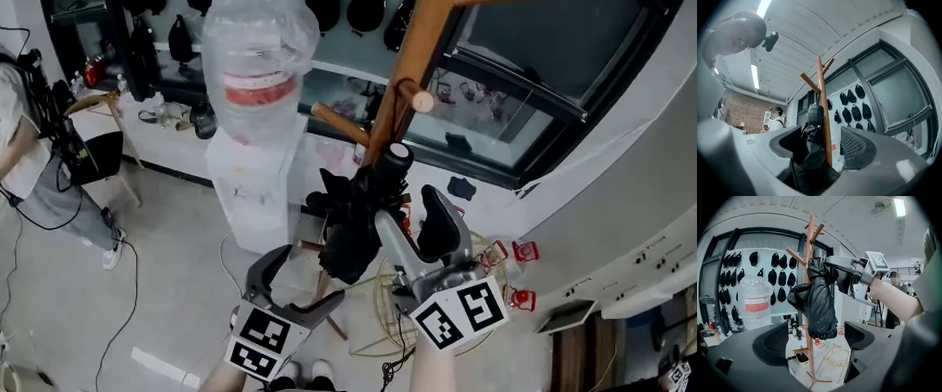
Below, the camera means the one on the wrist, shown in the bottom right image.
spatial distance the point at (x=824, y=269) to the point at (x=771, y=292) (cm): 43.5
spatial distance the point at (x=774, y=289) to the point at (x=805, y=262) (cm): 94.4
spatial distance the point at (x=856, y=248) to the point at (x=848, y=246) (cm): 52.5
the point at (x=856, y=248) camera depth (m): 1.654
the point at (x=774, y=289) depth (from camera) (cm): 83.4
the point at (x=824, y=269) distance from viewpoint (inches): 6.7
